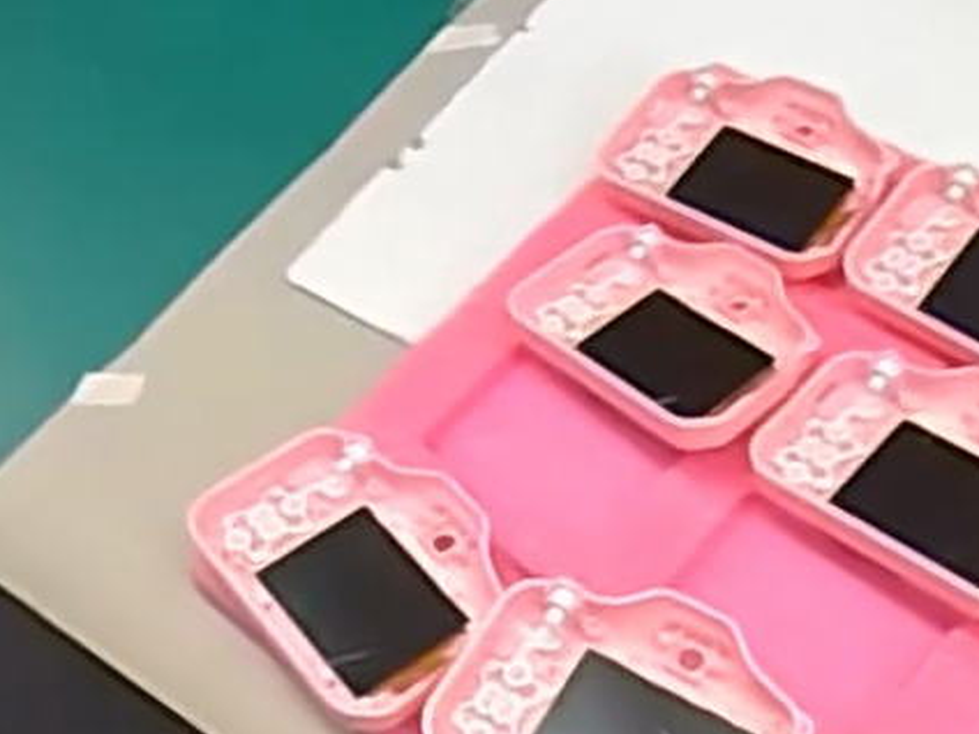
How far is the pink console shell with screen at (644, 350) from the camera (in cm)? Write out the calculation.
Edges: (559, 254), (778, 406)
Actual span ≈ 7.5 cm
Span in the image = sqrt((778 - 559)^2 + (406 - 254)^2) = 267 px
Focal length ≈ 1520 px
Depth = focal length * actual span / span in the image = 1520 * 7.5 / 267 = 42.7 cm
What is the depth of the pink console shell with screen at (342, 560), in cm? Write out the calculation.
Edges: (201, 493), (420, 706)
Actual span ≈ 7.9 cm
Span in the image = sqrt((420 - 201)^2 + (706 - 493)^2) = 305 px
Depth = focal length * actual span / span in the image = 1520 * 7.9 / 305 = 39.4 cm
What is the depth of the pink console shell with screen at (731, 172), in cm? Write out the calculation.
Edges: (647, 92), (854, 230)
Actual span ≈ 7.5 cm
Span in the image = sqrt((854 - 647)^2 + (230 - 92)^2) = 249 px
Depth = focal length * actual span / span in the image = 1520 * 7.5 / 249 = 45.8 cm
